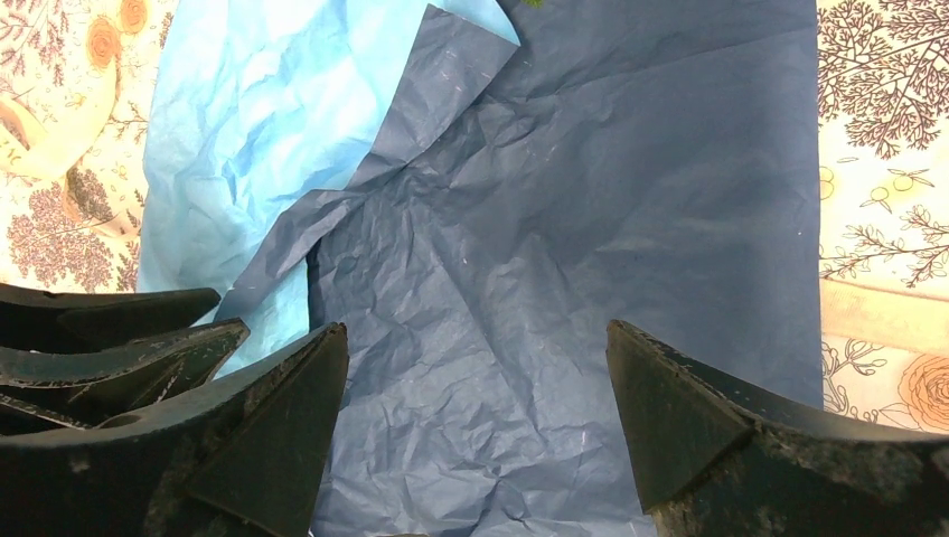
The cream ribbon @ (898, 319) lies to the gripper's right.
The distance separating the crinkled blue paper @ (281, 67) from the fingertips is 187 mm.
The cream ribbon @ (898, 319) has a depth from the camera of 210 mm.
